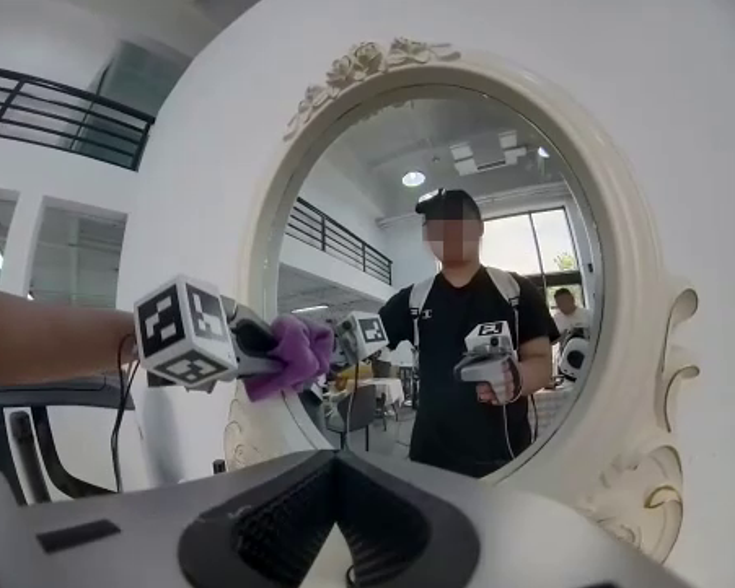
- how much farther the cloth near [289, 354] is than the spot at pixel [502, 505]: 26.2 cm
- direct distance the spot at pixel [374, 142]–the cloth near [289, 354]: 567.4 cm
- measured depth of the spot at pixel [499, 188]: 533.1 cm
